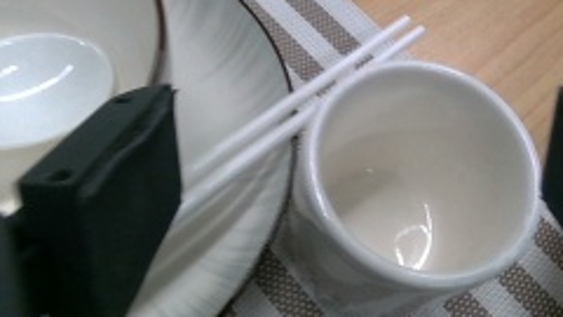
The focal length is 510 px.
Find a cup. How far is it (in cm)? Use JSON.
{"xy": [411, 224], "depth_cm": 19.2}
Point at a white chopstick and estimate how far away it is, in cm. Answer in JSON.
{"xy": [235, 153], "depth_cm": 16.2}
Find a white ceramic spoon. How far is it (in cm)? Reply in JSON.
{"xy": [10, 95], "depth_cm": 16.0}
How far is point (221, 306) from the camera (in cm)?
14.0
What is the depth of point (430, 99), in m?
0.151
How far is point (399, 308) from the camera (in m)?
0.149
